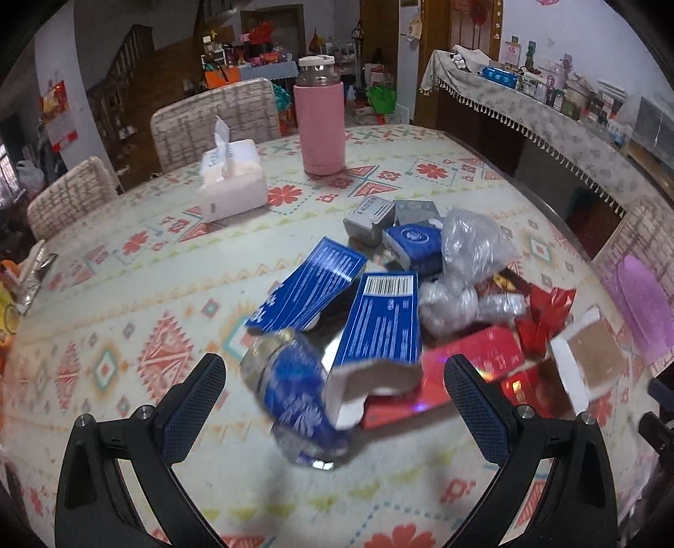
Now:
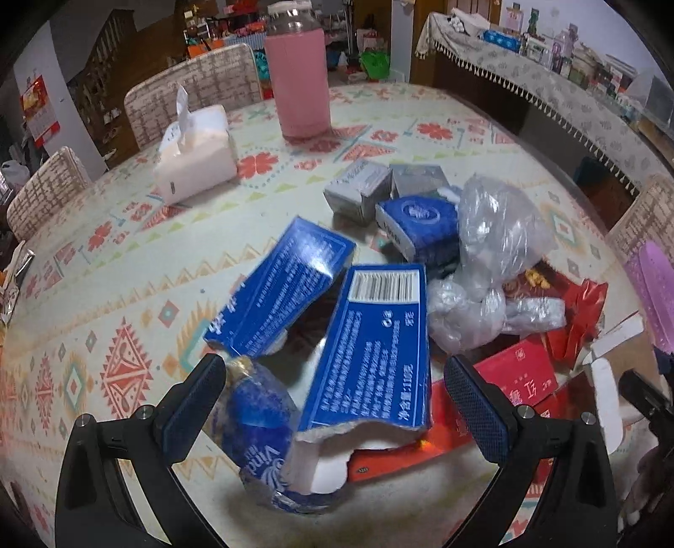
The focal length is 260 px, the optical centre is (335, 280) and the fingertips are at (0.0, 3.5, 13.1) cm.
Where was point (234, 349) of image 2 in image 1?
[274, 331]
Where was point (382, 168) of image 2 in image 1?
[388, 203]
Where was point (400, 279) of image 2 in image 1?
[400, 281]
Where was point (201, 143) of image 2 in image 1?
[240, 173]
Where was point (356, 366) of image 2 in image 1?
[370, 330]
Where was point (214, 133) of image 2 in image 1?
[251, 165]
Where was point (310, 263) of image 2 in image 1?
[335, 270]
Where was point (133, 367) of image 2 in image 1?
[174, 351]
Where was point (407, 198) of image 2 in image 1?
[406, 226]
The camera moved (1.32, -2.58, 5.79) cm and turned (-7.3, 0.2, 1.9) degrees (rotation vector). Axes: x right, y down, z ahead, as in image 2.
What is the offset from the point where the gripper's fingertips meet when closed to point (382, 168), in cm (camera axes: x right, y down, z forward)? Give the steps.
Match in image 1: (388, 203)
Lens distortion: small
With the camera's turn undone = (388, 203) rotated by (7.3, -0.2, -1.9) degrees = (386, 164)
Parallax in x = 386 - 382 = 4 px, too small to triangulate
Depth by eye ≈ 20.2 cm
Right of the camera ≈ 4.0 cm
Down from the camera ≈ -9.5 cm
From the fingertips = (right, down, depth) - fingertips = (4.0, -9.5, 20.2) - (0.0, 3.5, 13.1) = (4.0, -13.0, 7.1) cm
Is that point where the fingertips would close? no
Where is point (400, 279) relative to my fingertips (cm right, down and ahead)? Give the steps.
Match in image 1: (400, 281)
Lens distortion: small
With the camera's turn undone = (400, 281) rotated by (7.3, -0.2, -1.9) degrees = (399, 246)
Parallax in y = 246 - 279 = -33 px
Pixels from centre = 246 - 280 = -34 px
Depth = (focal length · move down - pixels from centre · move ahead) / parallax = (260 · (-2.58) - (-34) · 5.79) / (-33) = (-670.8 - (-196.86)) / (-33) = -473.94 / (-33) = 14.4 cm
Right of the camera = (x - centre x) · depth / focal length = (400 - 335) · 14.4 / 260 = 3.6 cm
Down from the camera = (y - centre y) · depth / focal length = (279 - 280) · 14.4 / 260 = -0.1 cm
From the fingertips = (right, down, depth) - fingertips = (3.6, -0.1, 14.4) - (0.0, 3.5, 13.1) = (3.6, -3.6, 1.3) cm
Is that point where the fingertips would close? no
